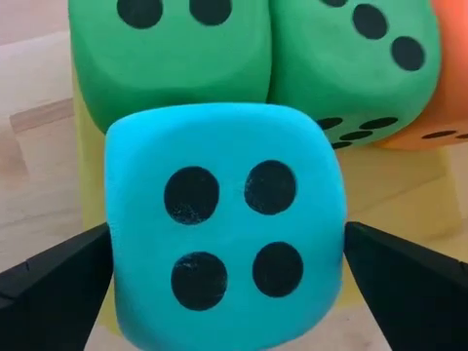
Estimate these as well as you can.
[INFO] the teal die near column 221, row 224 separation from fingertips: 16 mm
